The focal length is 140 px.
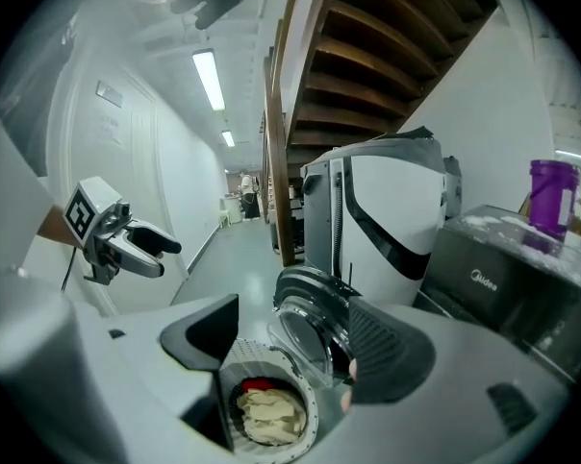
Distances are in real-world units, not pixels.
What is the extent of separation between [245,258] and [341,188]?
1.770 meters

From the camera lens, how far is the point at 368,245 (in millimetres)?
476

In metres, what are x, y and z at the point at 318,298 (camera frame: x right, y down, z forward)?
(0.067, 0.159, 0.325)

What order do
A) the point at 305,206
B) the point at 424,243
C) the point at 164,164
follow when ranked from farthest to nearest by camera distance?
the point at 164,164
the point at 305,206
the point at 424,243

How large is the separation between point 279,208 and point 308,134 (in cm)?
80.6

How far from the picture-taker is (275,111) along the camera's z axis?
1142mm

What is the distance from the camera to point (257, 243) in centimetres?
248.8

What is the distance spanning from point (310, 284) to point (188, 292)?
64.53 inches

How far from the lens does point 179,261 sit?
146.0 centimetres

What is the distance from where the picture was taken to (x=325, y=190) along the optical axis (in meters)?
0.614

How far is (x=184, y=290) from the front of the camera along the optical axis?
1363 mm

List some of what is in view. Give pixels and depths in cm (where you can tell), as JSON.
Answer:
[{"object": "wooden staircase", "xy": [289, 128], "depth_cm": 108.6}, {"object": "basket", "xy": [267, 417]}]

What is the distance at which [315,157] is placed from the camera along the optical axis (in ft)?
5.051

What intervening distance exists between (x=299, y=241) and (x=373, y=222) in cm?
143.9

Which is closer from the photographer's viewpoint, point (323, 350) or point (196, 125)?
point (323, 350)

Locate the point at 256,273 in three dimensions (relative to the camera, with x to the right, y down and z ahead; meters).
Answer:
(-0.398, 0.484, 1.634)

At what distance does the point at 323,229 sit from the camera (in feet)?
2.220

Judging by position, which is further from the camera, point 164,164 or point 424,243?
point 164,164
